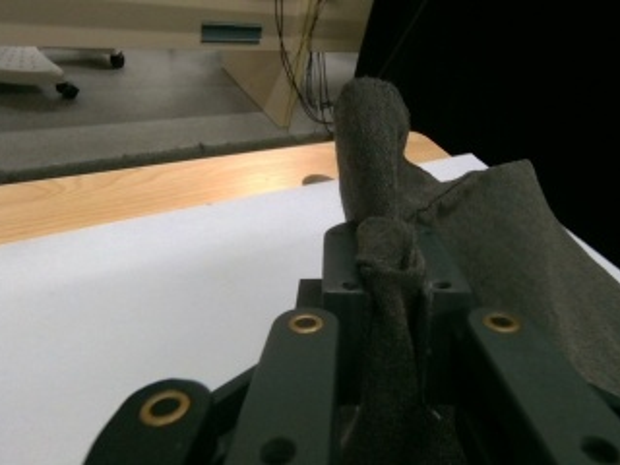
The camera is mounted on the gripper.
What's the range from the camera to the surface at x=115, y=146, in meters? Depth: 1.428 meters.
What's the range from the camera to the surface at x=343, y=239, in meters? Depth: 0.099 meters.
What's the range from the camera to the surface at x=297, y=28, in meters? Depth: 1.474 meters.
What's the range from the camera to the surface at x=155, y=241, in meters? Depth: 0.351 meters.
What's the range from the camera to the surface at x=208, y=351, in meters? Depth: 0.289 meters.
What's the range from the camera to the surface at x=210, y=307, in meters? Depth: 0.315 meters.
